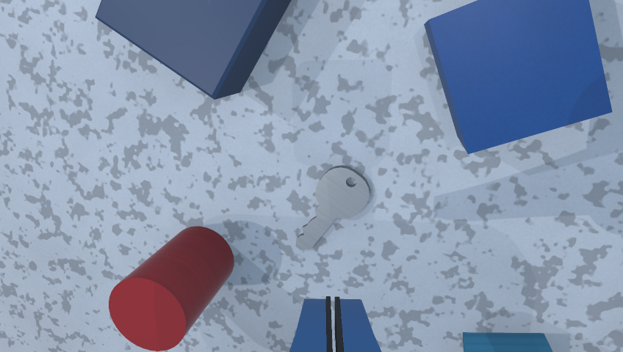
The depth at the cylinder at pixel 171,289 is 0.140 metres.
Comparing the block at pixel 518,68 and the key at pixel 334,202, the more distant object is the key.
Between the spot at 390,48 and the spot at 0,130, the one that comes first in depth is the spot at 390,48.
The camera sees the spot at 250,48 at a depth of 0.135 metres.
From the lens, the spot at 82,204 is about 0.189 metres away.
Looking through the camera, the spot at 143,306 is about 0.143 metres away.
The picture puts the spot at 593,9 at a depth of 0.126 metres.
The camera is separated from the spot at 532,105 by 0.114 metres.
